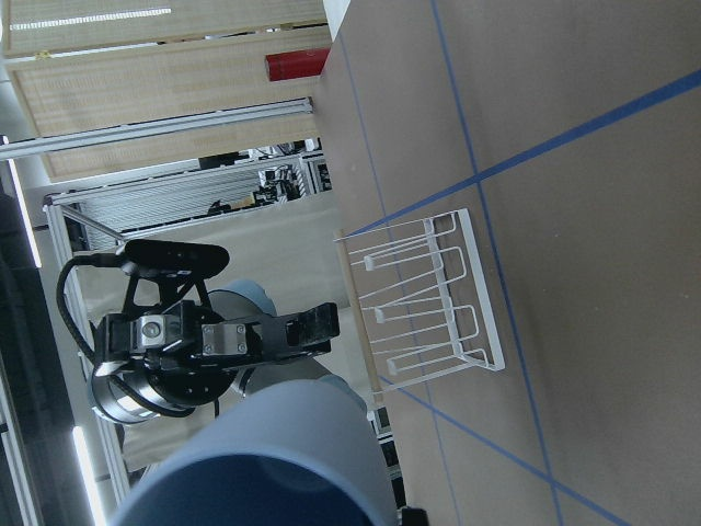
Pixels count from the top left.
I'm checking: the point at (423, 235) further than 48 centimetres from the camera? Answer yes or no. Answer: yes
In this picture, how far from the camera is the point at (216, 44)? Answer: 169.3 centimetres
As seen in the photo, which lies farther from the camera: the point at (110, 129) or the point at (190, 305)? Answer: the point at (110, 129)
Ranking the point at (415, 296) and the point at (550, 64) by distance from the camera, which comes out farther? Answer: the point at (415, 296)
